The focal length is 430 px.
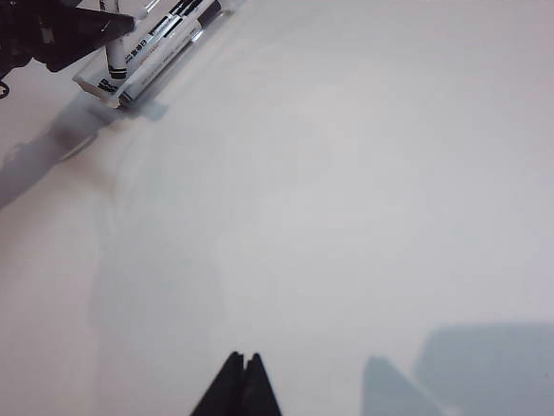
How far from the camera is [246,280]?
0.25 m

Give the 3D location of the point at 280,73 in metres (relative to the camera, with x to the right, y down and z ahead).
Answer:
(0.003, -0.108, 0.346)

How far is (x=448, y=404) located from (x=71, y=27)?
0.36 metres

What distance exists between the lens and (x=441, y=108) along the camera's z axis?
0.824 feet

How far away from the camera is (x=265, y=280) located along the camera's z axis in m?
0.24

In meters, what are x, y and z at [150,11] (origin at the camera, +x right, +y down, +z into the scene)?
(-0.143, -0.221, 0.490)

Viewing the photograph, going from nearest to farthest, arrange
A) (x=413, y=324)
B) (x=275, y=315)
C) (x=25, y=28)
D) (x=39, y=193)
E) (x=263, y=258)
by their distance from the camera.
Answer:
1. (x=413, y=324)
2. (x=275, y=315)
3. (x=263, y=258)
4. (x=25, y=28)
5. (x=39, y=193)

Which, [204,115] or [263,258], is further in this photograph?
[204,115]

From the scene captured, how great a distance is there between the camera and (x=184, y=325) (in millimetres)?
254

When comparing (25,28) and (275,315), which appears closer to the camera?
(275,315)

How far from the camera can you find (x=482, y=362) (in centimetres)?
17.3

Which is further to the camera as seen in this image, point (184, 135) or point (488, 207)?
point (184, 135)

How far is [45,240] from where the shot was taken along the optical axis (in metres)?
0.37

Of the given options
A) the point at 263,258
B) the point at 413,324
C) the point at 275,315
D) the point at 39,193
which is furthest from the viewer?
the point at 39,193

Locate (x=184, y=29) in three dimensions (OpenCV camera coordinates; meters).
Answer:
(-0.091, -0.175, 0.425)

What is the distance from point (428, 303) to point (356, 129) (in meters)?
0.12

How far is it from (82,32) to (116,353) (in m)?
0.25

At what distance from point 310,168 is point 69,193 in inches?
9.54

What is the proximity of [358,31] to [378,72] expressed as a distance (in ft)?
0.18

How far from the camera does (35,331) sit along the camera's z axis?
0.31 metres

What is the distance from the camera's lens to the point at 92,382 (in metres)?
0.26

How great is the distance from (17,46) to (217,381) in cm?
34.1

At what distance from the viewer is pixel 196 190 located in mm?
316
